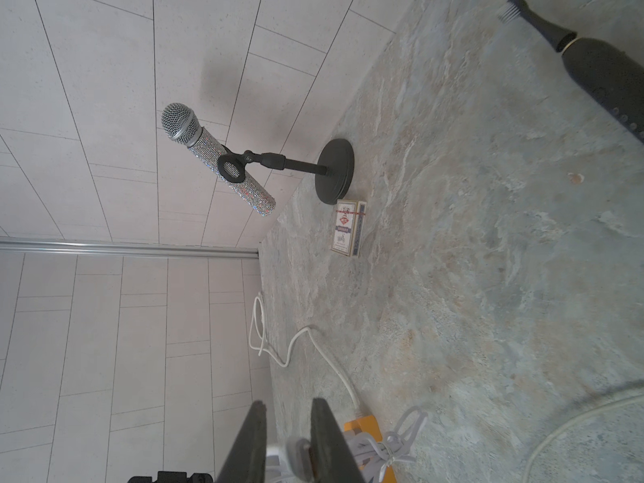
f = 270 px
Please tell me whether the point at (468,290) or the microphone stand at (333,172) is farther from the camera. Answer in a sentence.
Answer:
It's the microphone stand at (333,172).
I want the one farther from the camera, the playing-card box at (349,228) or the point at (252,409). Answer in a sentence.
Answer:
That's the playing-card box at (349,228).
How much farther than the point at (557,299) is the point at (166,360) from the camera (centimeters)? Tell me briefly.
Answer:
Estimated 47.9 centimetres.
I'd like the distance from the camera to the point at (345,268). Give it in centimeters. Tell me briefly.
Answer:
50.7 centimetres from the camera.
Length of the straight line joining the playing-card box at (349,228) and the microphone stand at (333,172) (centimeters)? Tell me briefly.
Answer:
Looks like 12.0 centimetres.
